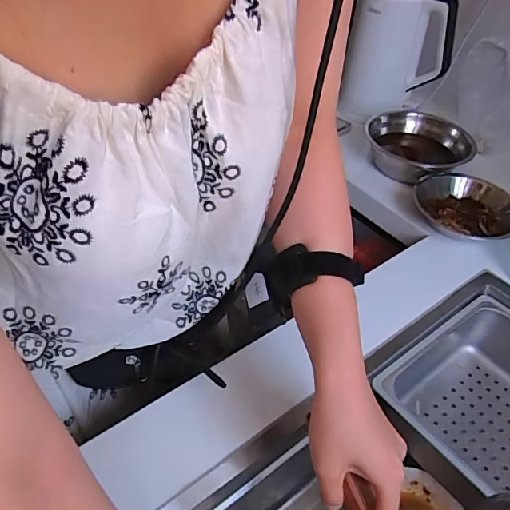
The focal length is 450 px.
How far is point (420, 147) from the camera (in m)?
0.789
